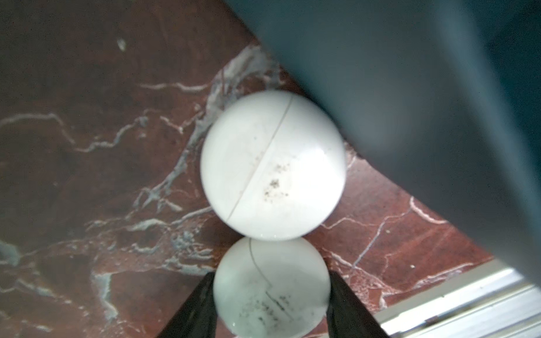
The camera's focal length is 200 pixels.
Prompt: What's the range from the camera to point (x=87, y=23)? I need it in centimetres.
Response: 6.4 centimetres

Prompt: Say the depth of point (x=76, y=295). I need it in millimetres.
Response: 99 millimetres

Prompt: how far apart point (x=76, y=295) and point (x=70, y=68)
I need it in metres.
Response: 0.102 metres

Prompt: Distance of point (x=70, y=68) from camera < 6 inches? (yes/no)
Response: yes

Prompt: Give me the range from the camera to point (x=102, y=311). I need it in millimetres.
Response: 103 millimetres

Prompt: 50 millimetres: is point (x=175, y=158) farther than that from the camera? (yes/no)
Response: yes

